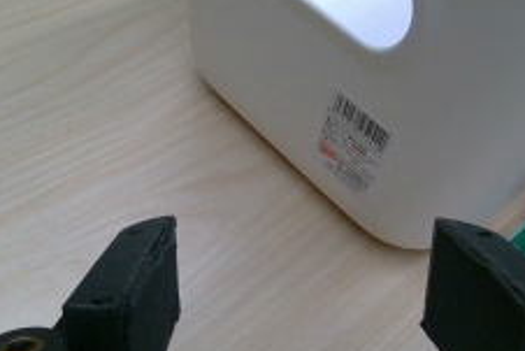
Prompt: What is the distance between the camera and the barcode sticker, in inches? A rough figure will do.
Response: 7

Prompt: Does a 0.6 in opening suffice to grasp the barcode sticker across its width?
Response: nope

